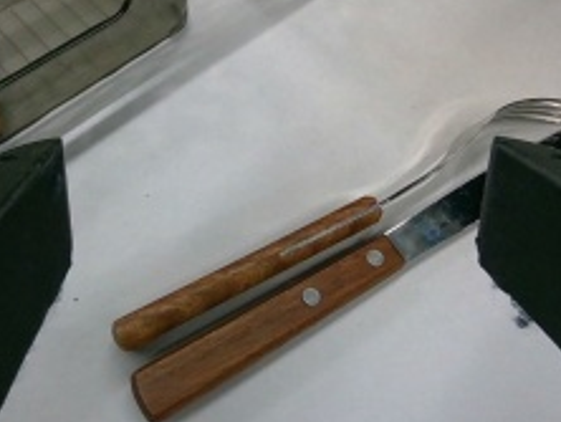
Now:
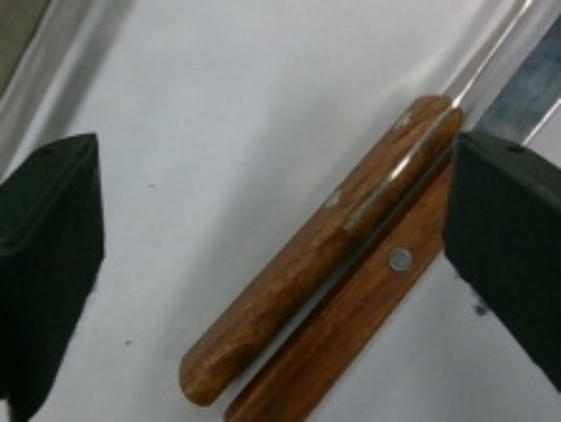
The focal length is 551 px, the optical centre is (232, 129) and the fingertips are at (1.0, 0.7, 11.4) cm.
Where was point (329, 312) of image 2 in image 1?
[247, 315]
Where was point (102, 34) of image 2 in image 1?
[156, 92]
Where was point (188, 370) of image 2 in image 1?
[124, 316]
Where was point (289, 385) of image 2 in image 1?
[197, 360]
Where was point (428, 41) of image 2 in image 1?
[371, 175]
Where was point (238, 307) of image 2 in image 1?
[184, 285]
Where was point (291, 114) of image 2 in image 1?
[265, 185]
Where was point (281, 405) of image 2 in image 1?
[187, 372]
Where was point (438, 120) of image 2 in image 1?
[368, 211]
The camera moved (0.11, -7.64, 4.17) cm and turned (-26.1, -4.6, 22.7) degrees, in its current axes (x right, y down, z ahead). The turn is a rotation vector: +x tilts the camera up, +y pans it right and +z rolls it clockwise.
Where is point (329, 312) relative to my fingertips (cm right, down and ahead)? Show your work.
In image 1: (247, 315)
Lens distortion: small
Without the rotation = (247, 315) rotated by (26.1, 4.6, -22.7) degrees = (309, 35)
Disparity in y = 35 - 312 = -277 px
Pixels from centre = 35 - 129 = -94 px
Depth = (focal length * move down - pixels from centre * move ahead) / disparity = (551 * (-7.64) - (-94) * 4.17) / (-277) = (-4209.64 - (-391.98)) / (-277) = -3817.66 / (-277) = 13.8 cm
Right of the camera = (x - centre x) * depth / focal length = (329 - 232) * 13.8 / 551 = 2.4 cm
Down from the camera = (y - centre y) * depth / focal length = (312 - 129) * 13.8 / 551 = 4.6 cm
From the fingertips = (right, down, depth) - fingertips = (2.4, 4.6, 13.8) - (1.0, 0.7, 11.4) = (1.4, 3.9, 2.4) cm
Is that point where the fingertips would close? no
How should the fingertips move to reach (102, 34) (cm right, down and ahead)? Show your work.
In image 1: (156, 92)
Lens distortion: small
Without the rotation = (156, 92) rotated by (26.1, 4.6, -22.7) degrees = (130, -149)
Disparity in y = -149 - 34 = -183 px
Pixels from centre = -149 - 129 = -278 px
Depth = (focal length * move down - pixels from centre * move ahead) / disparity = (551 * (-7.64) - (-278) * 4.17) / (-183) = (-4209.64 - (-1159.26)) / (-183) = -3050.38 / (-183) = 16.7 cm
Right of the camera = (x - centre x) * depth / focal length = (102 - 232) * 16.7 / 551 = -3.9 cm
Down from the camera = (y - centre y) * depth / focal length = (34 - 129) * 16.7 / 551 = -2.9 cm
From the fingertips = (right, down, depth) - fingertips = (-3.9, -2.9, 16.7) - (1.0, 0.7, 11.4) = (-4.9, -3.6, 5.3) cm
Is that point where the fingertips would close? no
